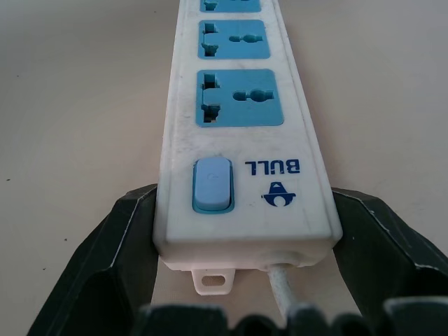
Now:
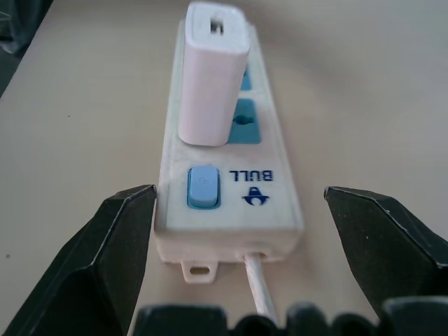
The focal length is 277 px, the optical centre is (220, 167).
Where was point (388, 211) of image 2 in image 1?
on the gripper
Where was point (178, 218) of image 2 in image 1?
moved
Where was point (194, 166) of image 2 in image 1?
moved
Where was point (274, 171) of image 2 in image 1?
moved
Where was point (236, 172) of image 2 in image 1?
moved
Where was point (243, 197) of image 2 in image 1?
moved
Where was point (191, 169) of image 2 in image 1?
moved
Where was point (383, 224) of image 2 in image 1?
on the gripper
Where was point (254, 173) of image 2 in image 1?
moved
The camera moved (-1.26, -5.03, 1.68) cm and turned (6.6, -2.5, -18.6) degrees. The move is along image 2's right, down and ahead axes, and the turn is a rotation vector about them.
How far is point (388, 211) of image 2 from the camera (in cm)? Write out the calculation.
Match in image 1: it moves with the camera, so can't triangulate
Depth: about 7.1 cm
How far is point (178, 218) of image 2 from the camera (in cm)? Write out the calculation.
Match in image 1: it moved, so can't triangulate
Depth: about 9.9 cm
